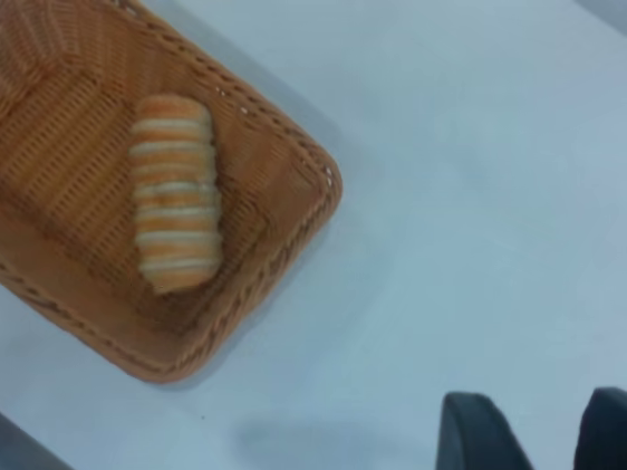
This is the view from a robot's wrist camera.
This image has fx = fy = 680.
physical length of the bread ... 139 mm
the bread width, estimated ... 60 mm
